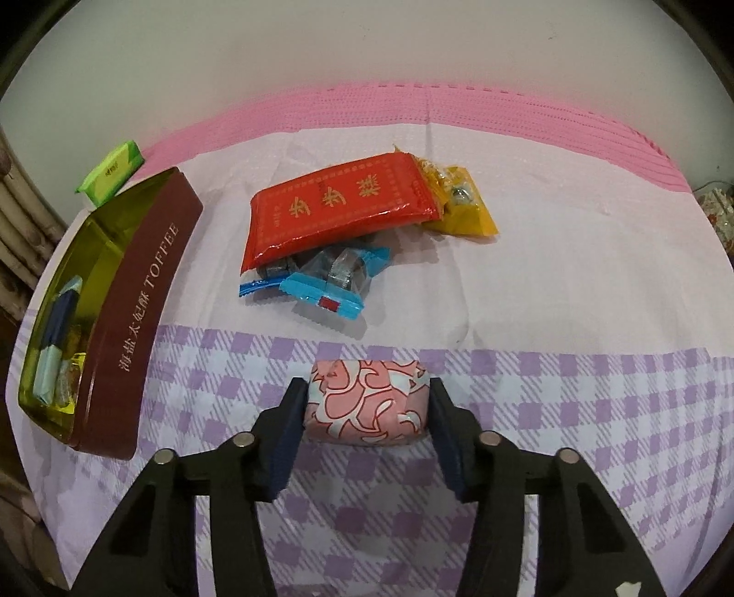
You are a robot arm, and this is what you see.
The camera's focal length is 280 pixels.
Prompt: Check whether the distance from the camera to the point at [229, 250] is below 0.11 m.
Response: nope

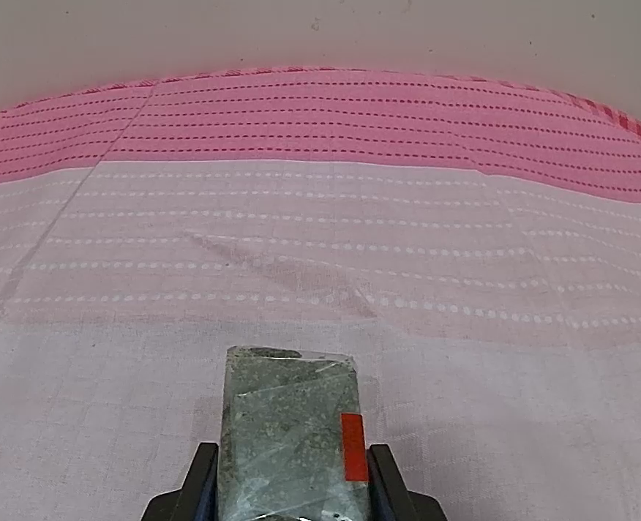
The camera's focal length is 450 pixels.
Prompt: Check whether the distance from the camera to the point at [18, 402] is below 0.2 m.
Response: yep

